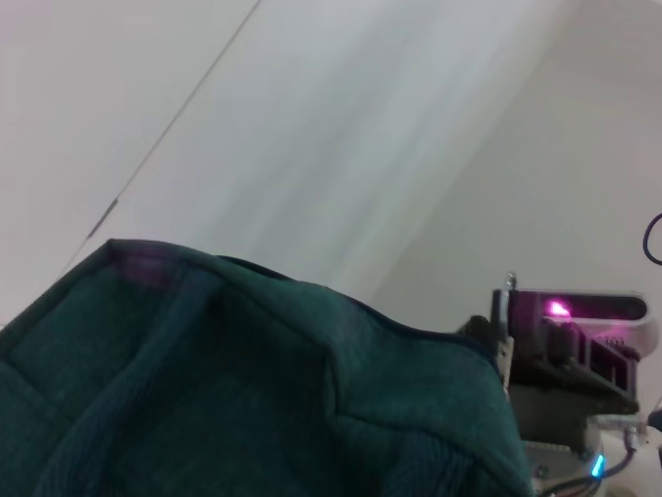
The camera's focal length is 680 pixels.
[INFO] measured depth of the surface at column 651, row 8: 1.61 m.
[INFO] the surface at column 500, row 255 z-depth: 1.62 m.
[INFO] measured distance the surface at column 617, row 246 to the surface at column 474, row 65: 0.62 m.
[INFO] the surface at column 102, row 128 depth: 0.55 m.
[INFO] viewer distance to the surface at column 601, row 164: 1.61 m.
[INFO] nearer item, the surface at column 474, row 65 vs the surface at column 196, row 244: The surface at column 196, row 244.
